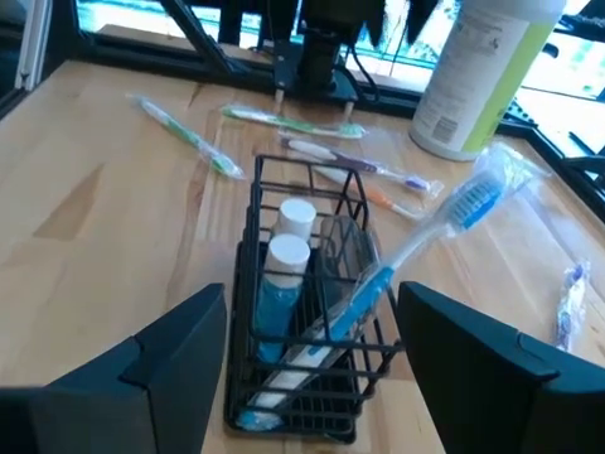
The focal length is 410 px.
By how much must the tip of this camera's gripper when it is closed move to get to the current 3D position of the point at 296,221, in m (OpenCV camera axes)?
(-0.008, -0.022, 0.133)

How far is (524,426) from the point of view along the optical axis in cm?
6.2

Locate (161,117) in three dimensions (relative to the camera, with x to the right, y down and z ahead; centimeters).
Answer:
(-17.1, -13.2, 48.7)

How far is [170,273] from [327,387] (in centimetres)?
15.6

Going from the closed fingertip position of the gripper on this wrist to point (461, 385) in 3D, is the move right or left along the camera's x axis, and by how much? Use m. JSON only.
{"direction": "right", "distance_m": 0.025}

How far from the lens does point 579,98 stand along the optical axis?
354.3 centimetres

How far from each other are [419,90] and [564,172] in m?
0.27

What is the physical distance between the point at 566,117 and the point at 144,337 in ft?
13.67

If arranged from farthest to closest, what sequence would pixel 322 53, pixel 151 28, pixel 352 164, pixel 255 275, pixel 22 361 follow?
pixel 151 28, pixel 322 53, pixel 352 164, pixel 22 361, pixel 255 275

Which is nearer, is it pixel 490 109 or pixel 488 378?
pixel 488 378

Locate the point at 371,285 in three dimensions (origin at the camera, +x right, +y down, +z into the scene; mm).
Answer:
(34, 29, 207)

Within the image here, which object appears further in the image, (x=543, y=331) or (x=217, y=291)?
(x=543, y=331)

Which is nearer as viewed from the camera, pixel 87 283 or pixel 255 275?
pixel 255 275

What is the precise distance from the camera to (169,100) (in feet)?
1.77

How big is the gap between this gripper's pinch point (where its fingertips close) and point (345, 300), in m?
0.10

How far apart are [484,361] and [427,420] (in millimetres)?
240

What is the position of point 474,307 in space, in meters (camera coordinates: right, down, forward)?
(0.152, 0.071, 0.372)

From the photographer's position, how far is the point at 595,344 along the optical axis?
0.37 metres

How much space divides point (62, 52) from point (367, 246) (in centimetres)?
54.3

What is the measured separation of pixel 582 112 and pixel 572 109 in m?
0.09

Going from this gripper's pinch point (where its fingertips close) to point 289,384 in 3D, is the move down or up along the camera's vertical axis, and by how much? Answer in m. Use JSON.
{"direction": "down", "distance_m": 0.063}

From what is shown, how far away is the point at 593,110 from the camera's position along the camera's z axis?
11.565 feet

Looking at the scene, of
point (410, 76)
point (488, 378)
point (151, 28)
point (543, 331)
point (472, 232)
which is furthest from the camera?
point (410, 76)

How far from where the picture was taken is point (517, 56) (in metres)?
0.49

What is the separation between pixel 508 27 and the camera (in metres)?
0.47

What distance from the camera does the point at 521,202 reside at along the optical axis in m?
0.53

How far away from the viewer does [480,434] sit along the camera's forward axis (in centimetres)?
7.3
